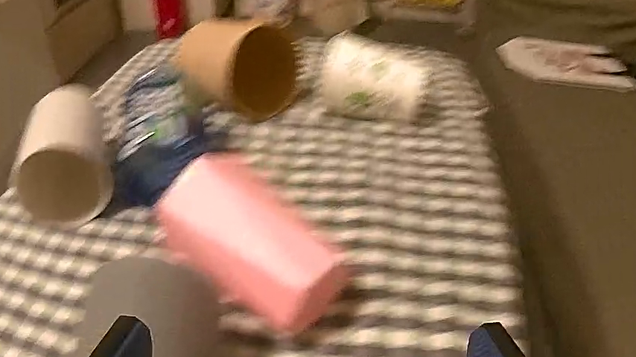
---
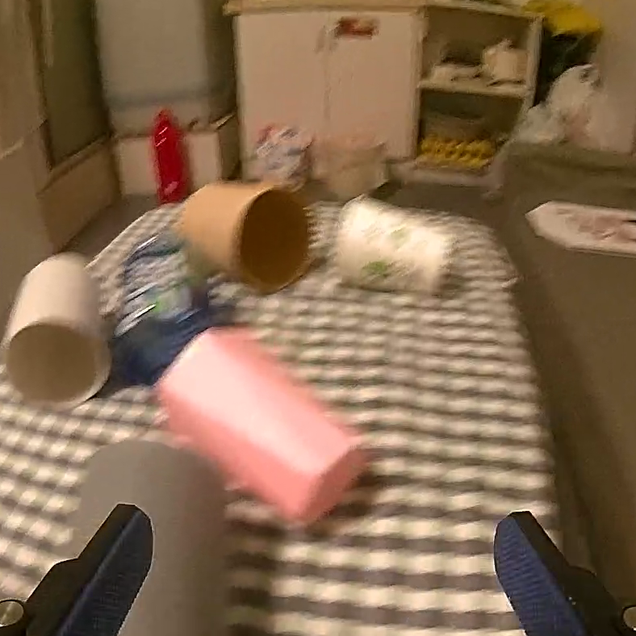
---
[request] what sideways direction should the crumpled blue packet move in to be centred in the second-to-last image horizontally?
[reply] Right
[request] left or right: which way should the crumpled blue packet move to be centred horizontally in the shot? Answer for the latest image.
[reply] Right
